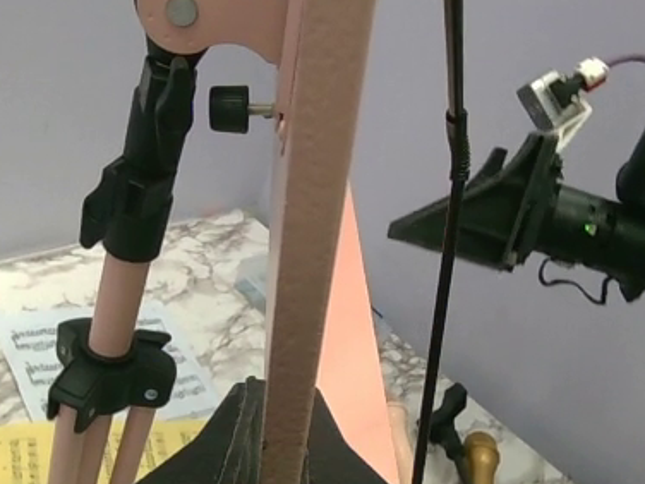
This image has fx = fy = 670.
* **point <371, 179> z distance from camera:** 105 cm
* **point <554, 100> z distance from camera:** 52 cm
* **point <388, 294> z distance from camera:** 106 cm
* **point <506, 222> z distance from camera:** 49 cm
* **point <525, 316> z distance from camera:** 92 cm
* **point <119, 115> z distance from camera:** 84 cm
